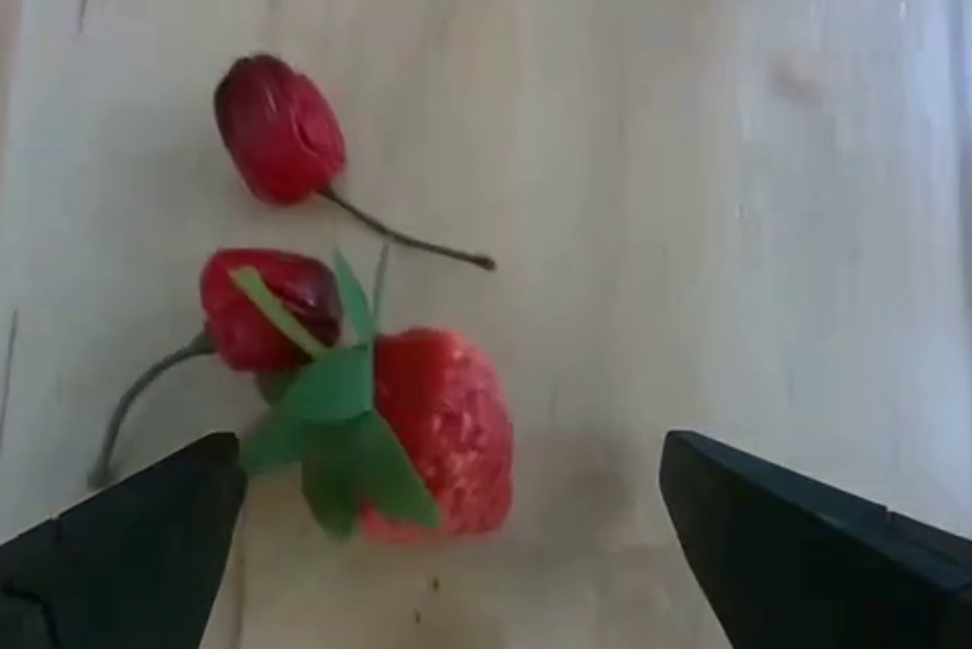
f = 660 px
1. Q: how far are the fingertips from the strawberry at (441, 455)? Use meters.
approximately 0.024m
